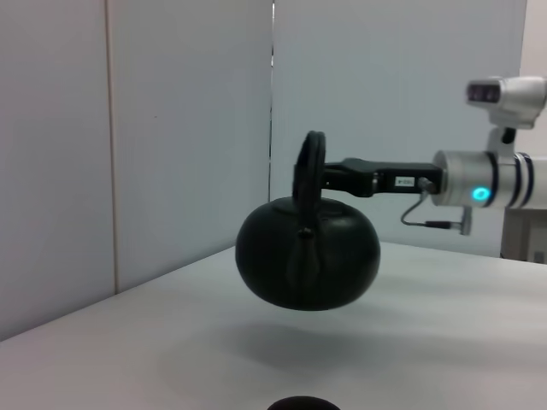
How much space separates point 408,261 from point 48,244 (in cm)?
50.0

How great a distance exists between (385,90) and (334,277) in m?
0.532

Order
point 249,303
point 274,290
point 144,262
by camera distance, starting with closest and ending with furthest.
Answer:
1. point 274,290
2. point 249,303
3. point 144,262

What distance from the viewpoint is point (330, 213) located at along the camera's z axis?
16.86 inches

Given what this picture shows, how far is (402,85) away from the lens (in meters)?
0.846

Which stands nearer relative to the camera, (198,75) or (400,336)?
(400,336)

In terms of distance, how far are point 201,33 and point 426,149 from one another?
398mm

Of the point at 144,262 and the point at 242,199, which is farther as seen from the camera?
the point at 242,199

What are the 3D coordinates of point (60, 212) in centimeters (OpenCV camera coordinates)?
(-21.3, 0.5, 54.0)

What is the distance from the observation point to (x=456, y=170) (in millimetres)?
490

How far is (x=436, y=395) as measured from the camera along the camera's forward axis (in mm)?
407

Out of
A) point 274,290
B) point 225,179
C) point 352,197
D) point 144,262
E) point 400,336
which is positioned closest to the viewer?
point 274,290

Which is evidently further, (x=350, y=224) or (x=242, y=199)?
(x=242, y=199)

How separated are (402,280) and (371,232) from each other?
0.271 metres

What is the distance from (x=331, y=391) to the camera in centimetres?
41.0

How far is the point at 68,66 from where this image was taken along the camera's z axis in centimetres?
52.9

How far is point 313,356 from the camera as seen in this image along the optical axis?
0.468 m

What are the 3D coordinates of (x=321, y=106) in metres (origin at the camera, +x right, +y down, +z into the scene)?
(0.094, -0.176, 0.908)

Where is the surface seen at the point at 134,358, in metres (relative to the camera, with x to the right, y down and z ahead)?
(-0.117, 0.134, 0.462)

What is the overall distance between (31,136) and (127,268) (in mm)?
206

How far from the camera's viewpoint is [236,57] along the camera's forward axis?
2.679 ft

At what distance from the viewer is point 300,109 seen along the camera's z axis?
36.40 inches

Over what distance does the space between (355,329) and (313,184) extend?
0.204 meters
